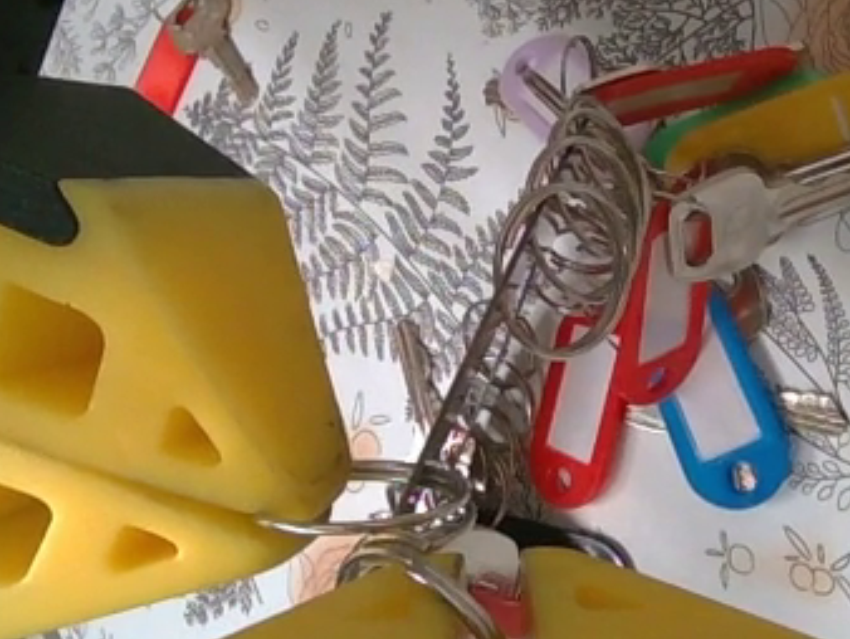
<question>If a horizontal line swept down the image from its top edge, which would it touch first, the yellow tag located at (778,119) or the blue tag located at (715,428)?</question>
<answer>The yellow tag.</answer>
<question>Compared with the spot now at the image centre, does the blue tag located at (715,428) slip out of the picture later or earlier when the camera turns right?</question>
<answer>Later.</answer>
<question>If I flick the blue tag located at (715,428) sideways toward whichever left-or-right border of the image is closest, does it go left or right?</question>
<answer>Right.</answer>
